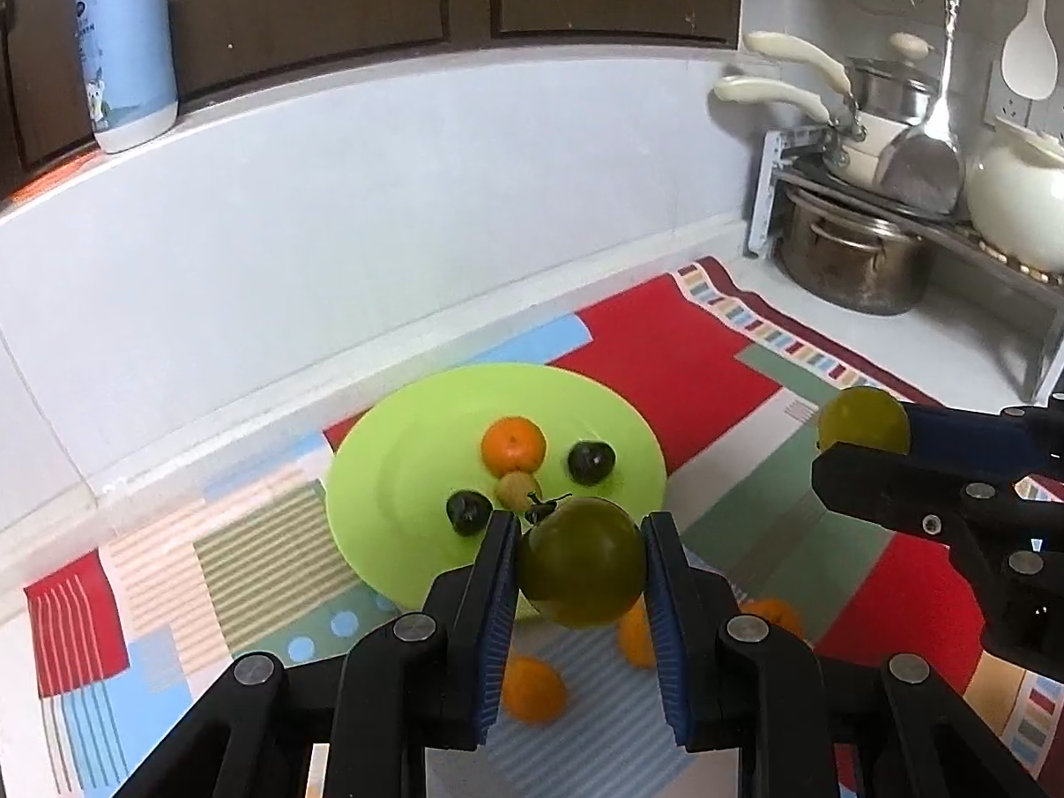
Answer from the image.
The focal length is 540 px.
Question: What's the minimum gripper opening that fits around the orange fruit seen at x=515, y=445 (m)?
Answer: ~0.041m

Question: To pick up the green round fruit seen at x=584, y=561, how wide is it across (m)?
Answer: ~0.026m

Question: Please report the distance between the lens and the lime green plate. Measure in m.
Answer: ~0.365m

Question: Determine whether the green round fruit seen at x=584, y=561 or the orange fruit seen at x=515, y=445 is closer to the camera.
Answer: The green round fruit

